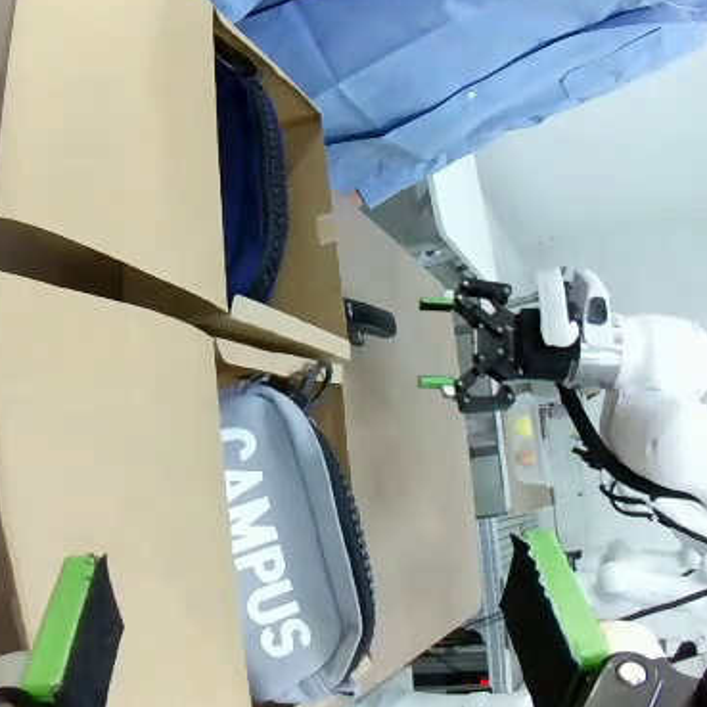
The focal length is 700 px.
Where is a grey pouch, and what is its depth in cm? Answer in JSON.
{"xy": [280, 537], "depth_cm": 40.6}
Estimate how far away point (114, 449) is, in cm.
26.9
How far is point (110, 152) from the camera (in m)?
0.316
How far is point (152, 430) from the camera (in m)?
0.306
